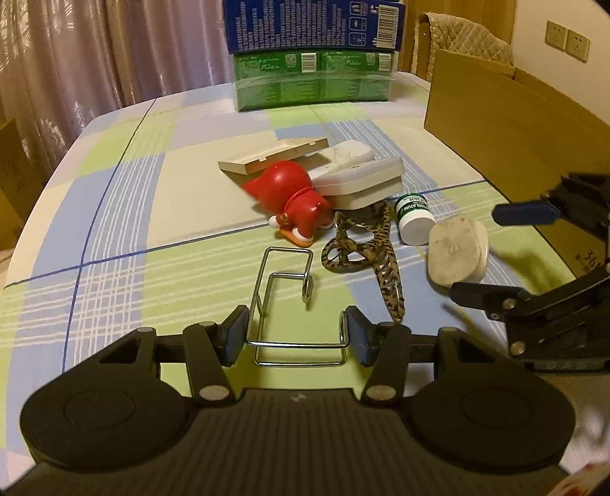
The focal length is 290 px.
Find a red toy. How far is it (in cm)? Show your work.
Position in the image: (284, 190)
Endpoints: (265, 169), (314, 233)
Size in the image = sqrt((314 - 265)**2 + (233 - 169)**2) = 81 px
Actual size ~ 6.4 cm
Distance = focal length * actual size / size in the image = 290 * 6.4 / 81 = 22.9 cm
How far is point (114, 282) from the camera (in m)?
0.194
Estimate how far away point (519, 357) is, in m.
0.097
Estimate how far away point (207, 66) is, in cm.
110.1
